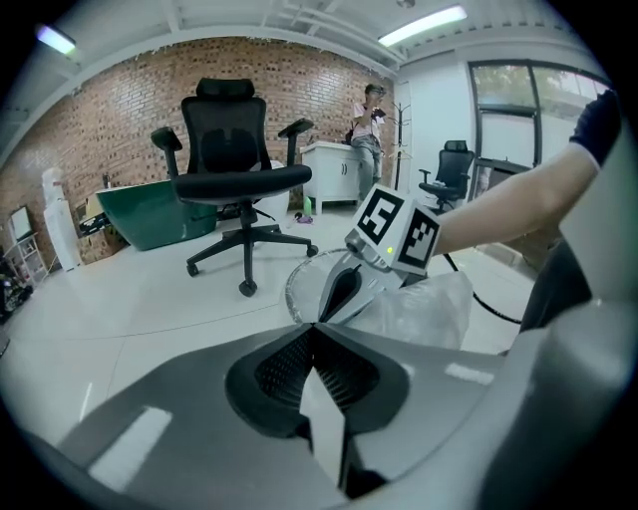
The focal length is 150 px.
more remote of the basket seen at (294, 284) and pixel (317, 171):
pixel (317, 171)
nearer to lens (pixel (394, 138) / pixel (358, 337)):
pixel (358, 337)
pixel (325, 242) camera range (centimeters):
100.5
pixel (305, 369) distance to camera (centimeters):
9.3
shallower of pixel (349, 181) and pixel (199, 346):
pixel (199, 346)
3D distance between pixel (394, 138) and the basket seen at (294, 284) (centimeters):
312.0
